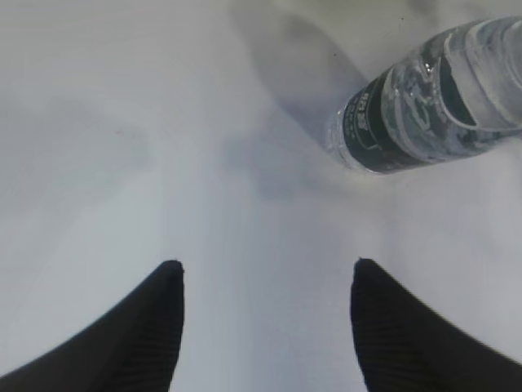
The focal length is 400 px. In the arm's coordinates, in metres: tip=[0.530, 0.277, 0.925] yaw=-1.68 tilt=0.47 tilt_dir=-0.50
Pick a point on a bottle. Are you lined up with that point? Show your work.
Bottle: at (446, 104)
Going straight down, the gripper lands at: (222, 244)
Gap right in the image ~ 0.081 m
Gap up in the image ~ 0.068 m
Image right, in the arm's axes = (cos(yaw), sin(yaw)) = (cos(-1.68), sin(-1.68)) = (-0.109, -0.994)
Image up, in the arm's axes = (-sin(yaw), cos(yaw)) = (0.994, -0.109)
Move = gap right * image right + gap up * image up = 0.081 * (-0.109, -0.994) + 0.068 * (0.994, -0.109) = (0.059, -0.088) m
New position = tip + move = (0.530, 0.277) + (0.059, -0.088) = (0.589, 0.189) m
Distance to move = sqrt(0.059**2 + (-0.088)**2) = 0.106 m
Lined up (within 0.02 m)? 0.106 >= 0.02, so no
